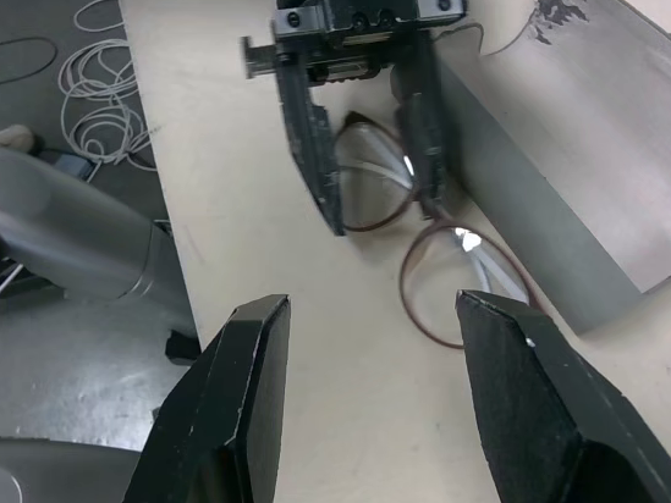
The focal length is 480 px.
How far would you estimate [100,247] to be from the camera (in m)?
0.410

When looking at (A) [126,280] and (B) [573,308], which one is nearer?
(B) [573,308]

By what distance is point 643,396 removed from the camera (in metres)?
0.173

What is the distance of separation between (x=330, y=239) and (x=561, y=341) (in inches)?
5.32

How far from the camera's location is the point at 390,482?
16.0 centimetres

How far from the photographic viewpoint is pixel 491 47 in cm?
24.0

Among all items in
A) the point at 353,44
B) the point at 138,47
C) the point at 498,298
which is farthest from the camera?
the point at 138,47

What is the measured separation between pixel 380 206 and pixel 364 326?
5.6 cm

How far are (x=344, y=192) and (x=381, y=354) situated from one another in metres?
0.075

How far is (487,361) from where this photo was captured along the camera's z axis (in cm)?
8.7

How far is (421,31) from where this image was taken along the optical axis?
184mm

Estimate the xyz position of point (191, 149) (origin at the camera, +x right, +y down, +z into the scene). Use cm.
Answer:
(-6.8, -4.8, 22.6)

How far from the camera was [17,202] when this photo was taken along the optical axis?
0.348m

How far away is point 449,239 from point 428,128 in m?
0.046

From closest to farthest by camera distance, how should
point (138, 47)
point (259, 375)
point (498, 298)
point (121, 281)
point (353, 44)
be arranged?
point (259, 375) → point (498, 298) → point (353, 44) → point (138, 47) → point (121, 281)

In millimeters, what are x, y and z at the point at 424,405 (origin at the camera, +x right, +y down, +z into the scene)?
(32, 56, 173)

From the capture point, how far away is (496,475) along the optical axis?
3.21 inches

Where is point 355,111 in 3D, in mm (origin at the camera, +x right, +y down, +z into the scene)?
(9, -67, 233)

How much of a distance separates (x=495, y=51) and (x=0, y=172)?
0.343 m

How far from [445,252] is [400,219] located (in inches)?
0.92

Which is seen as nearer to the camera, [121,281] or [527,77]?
[527,77]

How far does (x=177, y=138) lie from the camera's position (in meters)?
0.230
